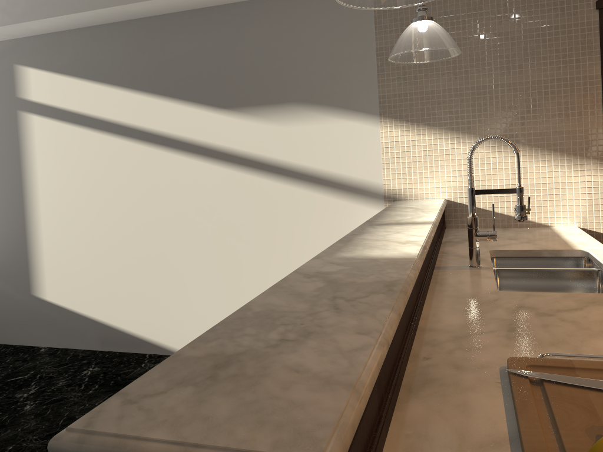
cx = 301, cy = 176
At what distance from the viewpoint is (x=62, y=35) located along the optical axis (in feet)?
13.2

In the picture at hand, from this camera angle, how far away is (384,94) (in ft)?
10.8

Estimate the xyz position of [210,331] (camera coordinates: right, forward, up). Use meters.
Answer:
(-0.16, 0.90, -0.27)

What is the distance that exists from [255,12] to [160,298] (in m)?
2.17

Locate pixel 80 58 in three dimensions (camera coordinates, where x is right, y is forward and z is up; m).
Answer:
(-1.69, 3.97, 0.90)

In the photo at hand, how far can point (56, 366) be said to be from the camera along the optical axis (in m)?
3.75

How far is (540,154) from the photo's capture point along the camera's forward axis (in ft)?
9.90

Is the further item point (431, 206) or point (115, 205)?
point (115, 205)

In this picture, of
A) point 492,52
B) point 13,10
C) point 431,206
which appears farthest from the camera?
point 13,10

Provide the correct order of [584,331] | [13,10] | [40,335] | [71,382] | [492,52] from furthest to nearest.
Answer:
[40,335] → [13,10] → [71,382] → [492,52] → [584,331]

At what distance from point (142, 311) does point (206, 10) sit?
2257 mm

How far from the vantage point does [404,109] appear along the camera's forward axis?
10.6 feet

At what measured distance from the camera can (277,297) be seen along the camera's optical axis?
1.10 metres

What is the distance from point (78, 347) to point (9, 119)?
191 centimetres

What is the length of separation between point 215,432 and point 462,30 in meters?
3.00

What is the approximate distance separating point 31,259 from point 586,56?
4.22m

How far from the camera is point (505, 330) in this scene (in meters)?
1.35

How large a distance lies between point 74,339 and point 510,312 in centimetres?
366

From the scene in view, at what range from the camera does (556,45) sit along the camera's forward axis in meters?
2.97

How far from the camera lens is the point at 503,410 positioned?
0.94m

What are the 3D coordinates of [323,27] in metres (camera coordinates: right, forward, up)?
(0.14, 3.38, 0.97)

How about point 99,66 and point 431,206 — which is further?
point 99,66

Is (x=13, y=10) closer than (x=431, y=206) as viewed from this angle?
No
